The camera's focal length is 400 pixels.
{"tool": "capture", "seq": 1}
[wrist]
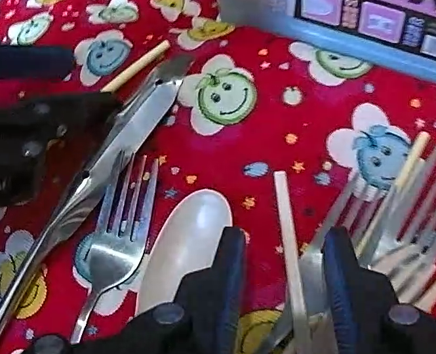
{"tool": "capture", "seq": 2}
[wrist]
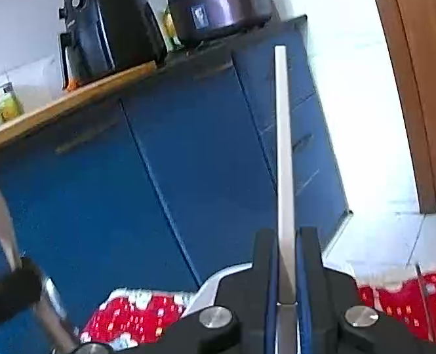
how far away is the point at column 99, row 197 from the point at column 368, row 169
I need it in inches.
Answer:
40.5
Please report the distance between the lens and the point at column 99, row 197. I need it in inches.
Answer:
29.0
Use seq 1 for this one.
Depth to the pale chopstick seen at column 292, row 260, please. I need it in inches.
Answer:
5.0
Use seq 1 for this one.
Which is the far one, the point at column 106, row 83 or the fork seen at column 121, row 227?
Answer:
point at column 106, row 83
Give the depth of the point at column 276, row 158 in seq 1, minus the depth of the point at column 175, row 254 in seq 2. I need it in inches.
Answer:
-28.0
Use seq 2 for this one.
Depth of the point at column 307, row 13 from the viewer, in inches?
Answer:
49.5
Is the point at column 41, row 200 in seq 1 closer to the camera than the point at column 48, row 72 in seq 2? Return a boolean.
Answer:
true
